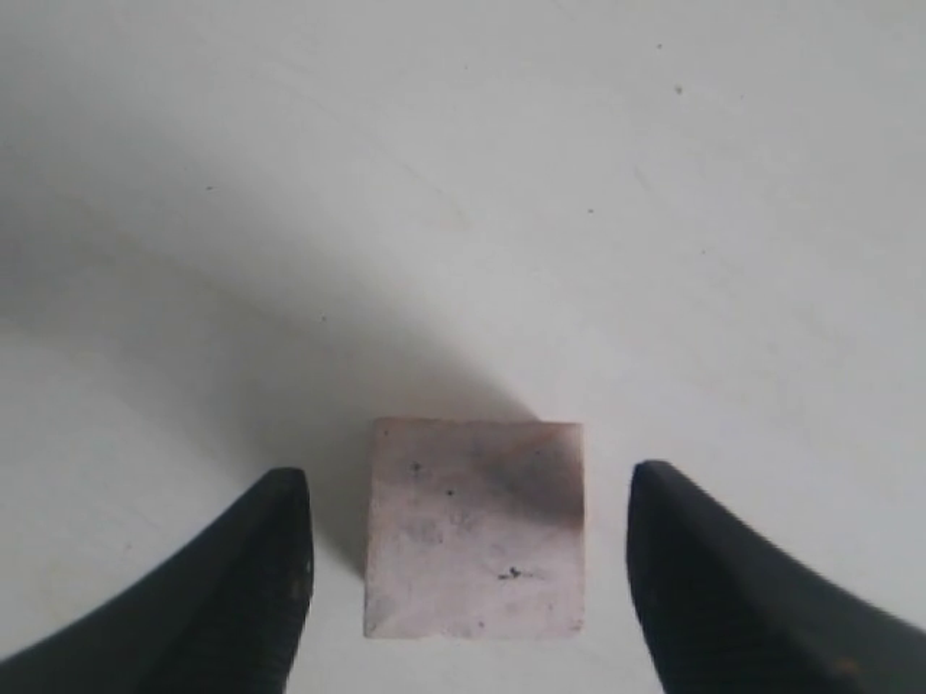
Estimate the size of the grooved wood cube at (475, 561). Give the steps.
Real size ≈ 3.8 cm
Opposite edges: (474, 638), (477, 423)
Size in the image = √((477 - 474)² + (638 - 423)²) = 215 px
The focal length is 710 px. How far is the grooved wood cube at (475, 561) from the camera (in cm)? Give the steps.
Depth = focal length · real size / size in the image = 710 · 3.8 / 215 = 12.5 cm
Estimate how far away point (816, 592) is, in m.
0.078
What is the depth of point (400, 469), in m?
0.132
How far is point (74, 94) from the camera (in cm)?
18.2
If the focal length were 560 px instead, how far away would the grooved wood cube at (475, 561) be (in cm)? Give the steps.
Depth = focal length · real size / size in the image = 560 · 3.8 / 215 = 9.9 cm
